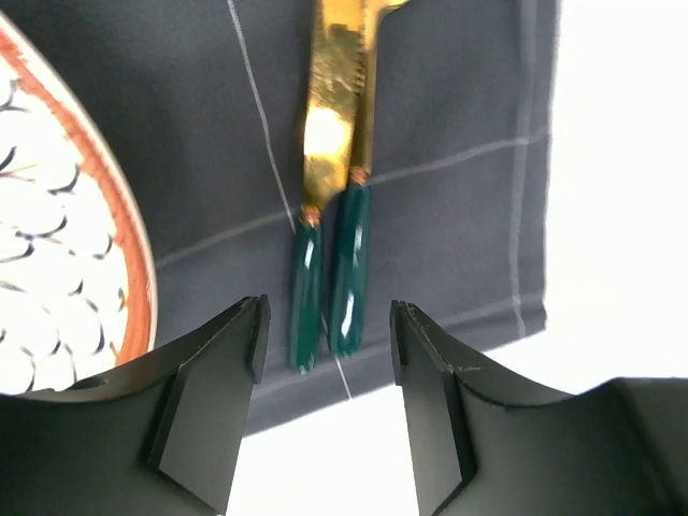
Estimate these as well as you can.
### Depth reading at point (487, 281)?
0.209 m

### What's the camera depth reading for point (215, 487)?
0.101 m

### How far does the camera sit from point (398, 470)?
0.290 m

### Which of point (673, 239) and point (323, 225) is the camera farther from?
Point (673, 239)

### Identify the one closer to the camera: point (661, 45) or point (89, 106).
Point (89, 106)

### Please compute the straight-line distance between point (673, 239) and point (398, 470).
0.224 m

